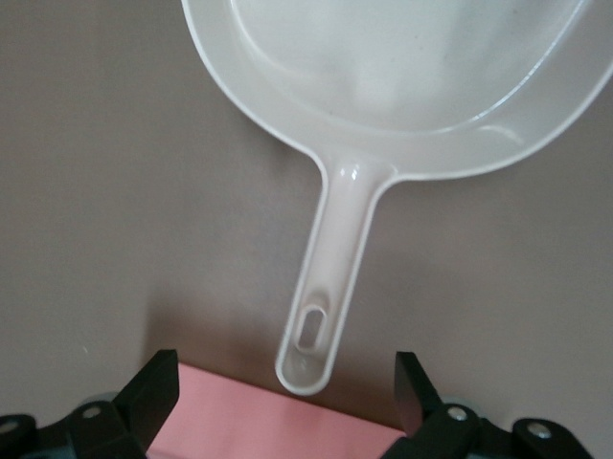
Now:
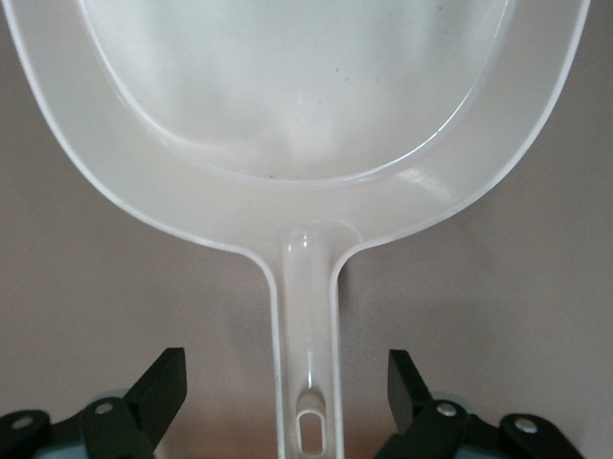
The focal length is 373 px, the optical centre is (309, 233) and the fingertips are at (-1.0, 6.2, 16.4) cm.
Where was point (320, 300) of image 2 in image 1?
[354, 219]
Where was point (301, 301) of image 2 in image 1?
[338, 213]
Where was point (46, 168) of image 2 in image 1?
[131, 44]
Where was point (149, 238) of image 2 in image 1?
[204, 137]
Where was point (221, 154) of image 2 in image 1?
[295, 79]
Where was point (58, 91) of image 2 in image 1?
out of view
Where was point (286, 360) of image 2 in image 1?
[312, 260]
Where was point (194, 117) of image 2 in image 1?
[283, 40]
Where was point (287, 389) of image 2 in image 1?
[306, 282]
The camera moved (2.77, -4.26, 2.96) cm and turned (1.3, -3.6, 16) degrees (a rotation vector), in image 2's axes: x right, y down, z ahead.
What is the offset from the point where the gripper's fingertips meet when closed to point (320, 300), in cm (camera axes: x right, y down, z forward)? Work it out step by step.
In image 1: (354, 219)
Lens distortion: small
Corrected for the turn = (354, 219) rotated by (-1.3, 3.6, -16) degrees = (373, 212)
Shift in y = 212 - 300 = -88 px
Pixels from centre = 212 - 233 = -21 px
Depth = (focal length · move down - pixels from centre · move ahead) / shift = (373 · (-4.26) - (-21) · 2.96) / (-88) = (-1588.98 - (-62.16)) / (-88) = -1526.82 / (-88) = 17.4 cm
Right of the camera = (x - centre x) · depth / focal length = (320 - 309) · 17.4 / 373 = 0.5 cm
Down from the camera = (y - centre y) · depth / focal length = (300 - 233) · 17.4 / 373 = 3.1 cm
From the fingertips = (right, down, depth) - fingertips = (0.5, 3.1, 17.4) - (-1.0, 6.2, 16.4) = (1.5, -3.1, 1.0) cm
Between the fingers? no
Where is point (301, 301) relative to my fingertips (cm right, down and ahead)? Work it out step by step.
In image 1: (338, 213)
Lens distortion: small
Corrected for the turn = (338, 213) rotated by (-1.3, 3.6, -16) degrees = (356, 211)
Shift in y = 211 - 301 = -90 px
Pixels from centre = 211 - 233 = -22 px
Depth = (focal length · move down - pixels from centre · move ahead) / shift = (373 · (-4.26) - (-22) · 2.96) / (-90) = (-1588.98 - (-65.12)) / (-90) = -1523.86 / (-90) = 16.9 cm
Right of the camera = (x - centre x) · depth / focal length = (301 - 309) · 16.9 / 373 = -0.4 cm
Down from the camera = (y - centre y) · depth / focal length = (301 - 233) · 16.9 / 373 = 3.1 cm
From the fingertips = (right, down, depth) - fingertips = (-0.4, 3.1, 16.9) - (-1.0, 6.2, 16.4) = (0.6, -3.1, 0.5) cm
Between the fingers? no
